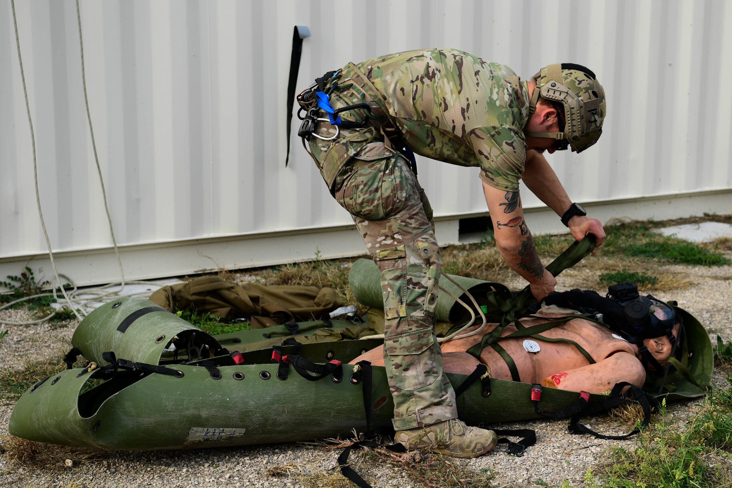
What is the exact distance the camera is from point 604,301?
11.2 feet

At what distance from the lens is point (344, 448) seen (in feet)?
8.95

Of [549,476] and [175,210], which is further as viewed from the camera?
[175,210]

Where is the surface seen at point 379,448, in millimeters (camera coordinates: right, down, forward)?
(57, 862, 2707)

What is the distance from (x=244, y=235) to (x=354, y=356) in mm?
2531

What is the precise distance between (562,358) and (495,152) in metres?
1.23

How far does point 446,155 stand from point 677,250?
4473 millimetres

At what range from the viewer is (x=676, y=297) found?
200 inches

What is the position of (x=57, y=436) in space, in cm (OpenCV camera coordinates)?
(-116, 73, 243)

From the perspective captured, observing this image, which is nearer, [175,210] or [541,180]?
[541,180]

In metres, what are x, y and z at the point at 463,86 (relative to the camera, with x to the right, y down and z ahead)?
(0.40, -0.65, 2.65)

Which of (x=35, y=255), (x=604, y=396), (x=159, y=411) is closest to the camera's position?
(x=159, y=411)

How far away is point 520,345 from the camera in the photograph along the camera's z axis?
322cm

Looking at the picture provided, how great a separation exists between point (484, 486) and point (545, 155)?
4.84 metres

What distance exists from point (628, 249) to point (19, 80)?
18.5 ft

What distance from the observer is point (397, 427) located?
2.72 meters

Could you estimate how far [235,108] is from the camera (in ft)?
17.9

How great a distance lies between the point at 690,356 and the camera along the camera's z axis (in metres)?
3.51

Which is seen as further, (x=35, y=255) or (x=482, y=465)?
(x=35, y=255)

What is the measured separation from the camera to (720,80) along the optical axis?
24.8ft

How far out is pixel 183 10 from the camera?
16.9ft

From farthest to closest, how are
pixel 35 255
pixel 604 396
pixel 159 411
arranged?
pixel 35 255, pixel 604 396, pixel 159 411

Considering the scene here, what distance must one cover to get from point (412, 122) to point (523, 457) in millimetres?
1494
